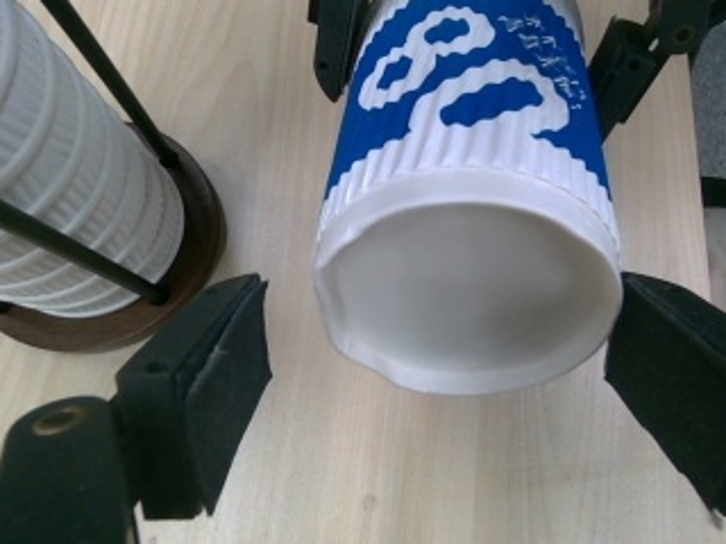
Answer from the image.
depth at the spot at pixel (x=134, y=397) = 7 centimetres
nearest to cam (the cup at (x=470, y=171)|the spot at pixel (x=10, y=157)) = the cup at (x=470, y=171)
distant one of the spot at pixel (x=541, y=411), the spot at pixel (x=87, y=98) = the spot at pixel (x=541, y=411)
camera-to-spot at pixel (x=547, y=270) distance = 8 centimetres
